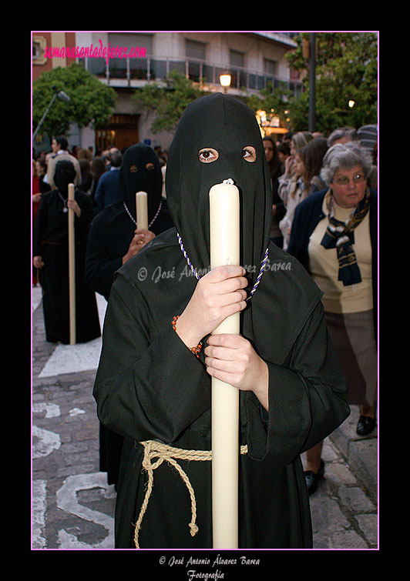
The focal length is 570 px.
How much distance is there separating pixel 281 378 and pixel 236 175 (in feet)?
1.84

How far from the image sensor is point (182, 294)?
1.75 metres

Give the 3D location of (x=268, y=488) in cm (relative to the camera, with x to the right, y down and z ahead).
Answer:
(20, 64, 182)

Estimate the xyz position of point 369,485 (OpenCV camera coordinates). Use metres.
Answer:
(1.15, 1.37, 3.96)

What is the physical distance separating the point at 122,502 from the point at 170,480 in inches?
8.7

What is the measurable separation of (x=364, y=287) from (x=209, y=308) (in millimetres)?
3124

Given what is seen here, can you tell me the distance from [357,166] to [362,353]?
1.38m

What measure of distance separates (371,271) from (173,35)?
1137 inches

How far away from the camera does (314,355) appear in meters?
1.72

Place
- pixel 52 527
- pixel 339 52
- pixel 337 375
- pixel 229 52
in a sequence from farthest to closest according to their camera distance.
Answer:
pixel 229 52
pixel 339 52
pixel 52 527
pixel 337 375

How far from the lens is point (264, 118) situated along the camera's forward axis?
20.6 m

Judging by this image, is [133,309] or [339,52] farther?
[339,52]

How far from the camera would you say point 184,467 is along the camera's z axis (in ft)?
5.85

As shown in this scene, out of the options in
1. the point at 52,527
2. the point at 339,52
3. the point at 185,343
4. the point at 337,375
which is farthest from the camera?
the point at 339,52

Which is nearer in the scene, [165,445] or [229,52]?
[165,445]

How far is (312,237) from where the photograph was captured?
4.34 meters

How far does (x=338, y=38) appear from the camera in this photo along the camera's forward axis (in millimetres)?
19859

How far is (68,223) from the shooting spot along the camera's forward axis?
286 inches

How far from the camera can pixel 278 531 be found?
1830 mm

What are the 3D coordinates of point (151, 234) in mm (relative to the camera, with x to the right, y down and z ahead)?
(-307, -323, 3244)

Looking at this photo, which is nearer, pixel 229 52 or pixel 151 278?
pixel 151 278

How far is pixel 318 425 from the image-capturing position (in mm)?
1614

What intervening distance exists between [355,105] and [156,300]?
18.0 meters
